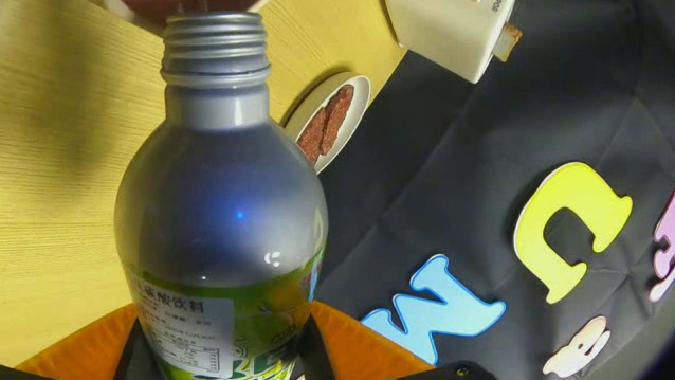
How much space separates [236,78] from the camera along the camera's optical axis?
0.242ft

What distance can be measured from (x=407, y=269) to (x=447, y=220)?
0.487ft

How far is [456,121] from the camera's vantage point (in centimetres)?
72.0

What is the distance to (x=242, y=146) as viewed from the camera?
0.08 meters

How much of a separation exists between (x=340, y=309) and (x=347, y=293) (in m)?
0.05

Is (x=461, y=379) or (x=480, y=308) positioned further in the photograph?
(x=480, y=308)

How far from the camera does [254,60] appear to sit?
76mm

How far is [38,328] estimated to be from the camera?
33.9 cm

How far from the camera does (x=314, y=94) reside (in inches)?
17.78

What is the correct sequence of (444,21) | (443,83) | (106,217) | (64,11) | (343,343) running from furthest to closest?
(443,83) → (444,21) → (106,217) → (64,11) → (343,343)

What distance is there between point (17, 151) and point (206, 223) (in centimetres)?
23.6

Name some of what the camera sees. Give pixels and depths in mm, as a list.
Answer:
- bottle [221, 218]: 75 mm
- cream toaster [451, 11]: 392 mm
- small plate [329, 116]: 541 mm

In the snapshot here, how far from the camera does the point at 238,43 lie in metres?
0.07

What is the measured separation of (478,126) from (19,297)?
877mm

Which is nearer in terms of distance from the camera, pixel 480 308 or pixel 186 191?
pixel 186 191

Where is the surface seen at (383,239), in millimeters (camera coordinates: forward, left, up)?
(768, -107, -126)

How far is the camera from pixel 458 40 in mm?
431

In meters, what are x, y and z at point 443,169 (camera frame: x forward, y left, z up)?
(0.734, -0.236, 0.045)
